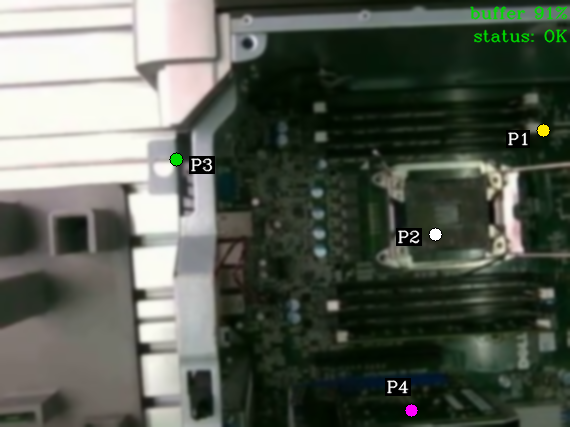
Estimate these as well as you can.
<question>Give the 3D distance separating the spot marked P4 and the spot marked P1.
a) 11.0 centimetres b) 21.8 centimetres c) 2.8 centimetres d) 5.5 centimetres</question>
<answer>b</answer>
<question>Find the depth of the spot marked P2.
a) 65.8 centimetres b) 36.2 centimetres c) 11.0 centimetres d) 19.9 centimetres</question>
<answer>b</answer>
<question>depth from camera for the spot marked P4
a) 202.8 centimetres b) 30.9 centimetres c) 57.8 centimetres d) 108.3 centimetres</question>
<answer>b</answer>
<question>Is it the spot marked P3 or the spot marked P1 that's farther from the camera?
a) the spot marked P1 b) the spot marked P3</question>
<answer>a</answer>
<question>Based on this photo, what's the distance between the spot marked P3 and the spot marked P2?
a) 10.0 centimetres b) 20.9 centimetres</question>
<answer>b</answer>
